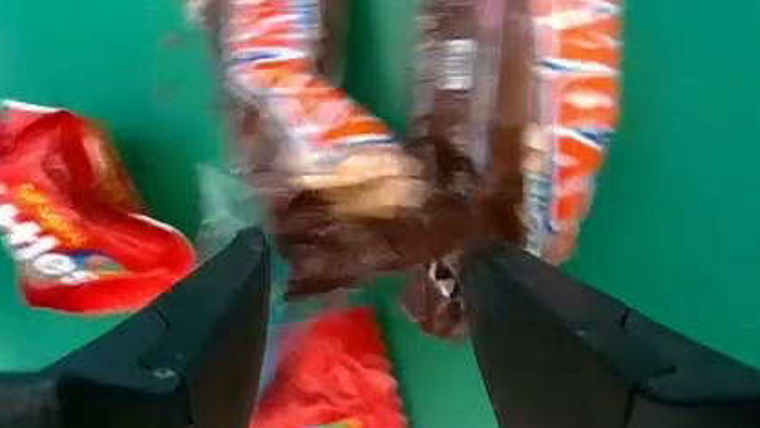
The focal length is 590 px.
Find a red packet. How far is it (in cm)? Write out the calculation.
Location: (99, 255)
Edge pixels: (4, 241), (118, 155)
Apparent span = sqrt((118 - 4)**2 + (241 - 155)**2) = 143 px
Physical span ~ 3.2 cm
Distance = focal length * physical span / apparent span = 590 * 3.2 / 143 = 13.2 cm
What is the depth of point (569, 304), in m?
0.074
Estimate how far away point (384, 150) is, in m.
0.109
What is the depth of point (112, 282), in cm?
14.6
